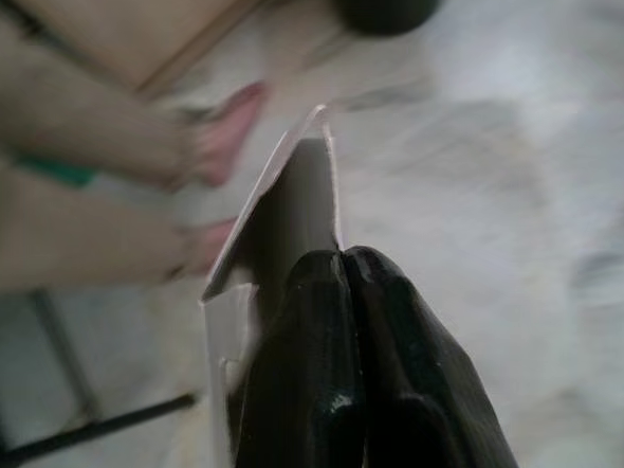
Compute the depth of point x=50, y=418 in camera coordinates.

0.808 m.

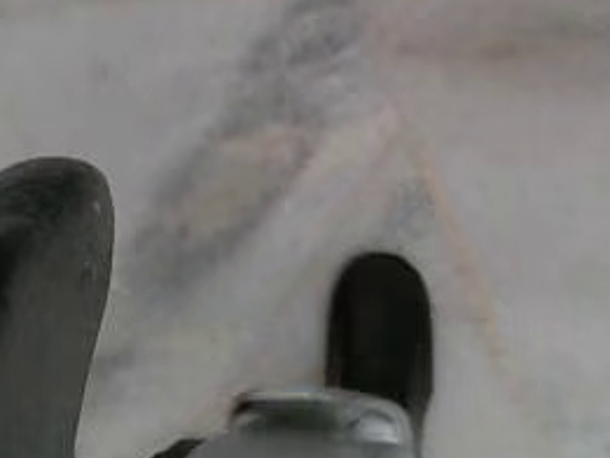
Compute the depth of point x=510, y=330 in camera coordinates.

0.684 m.

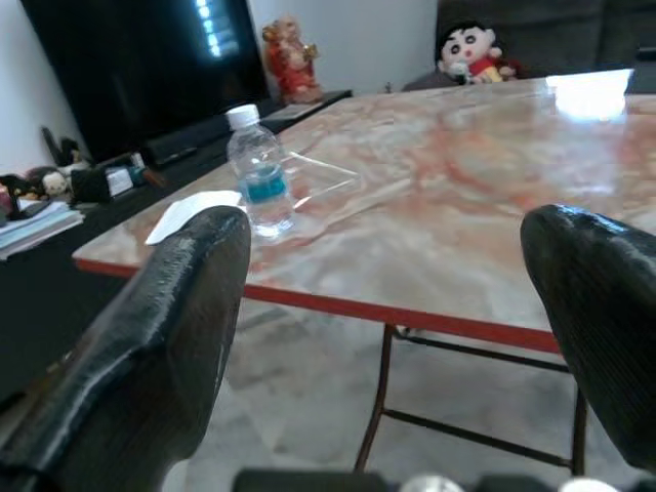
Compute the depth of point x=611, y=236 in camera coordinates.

0.073 m.

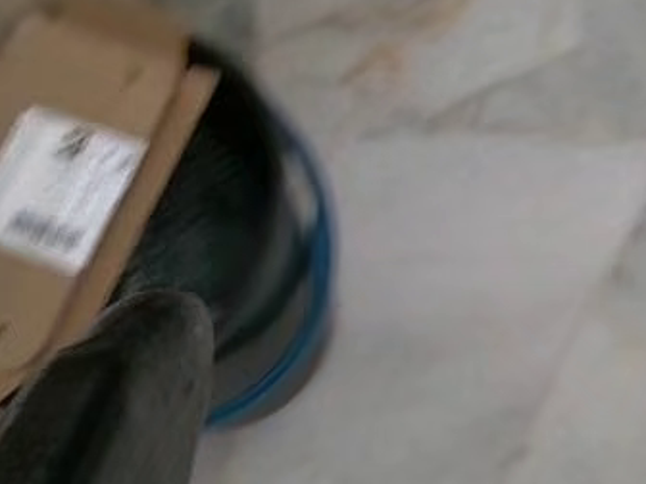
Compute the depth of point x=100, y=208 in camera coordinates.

0.557 m.

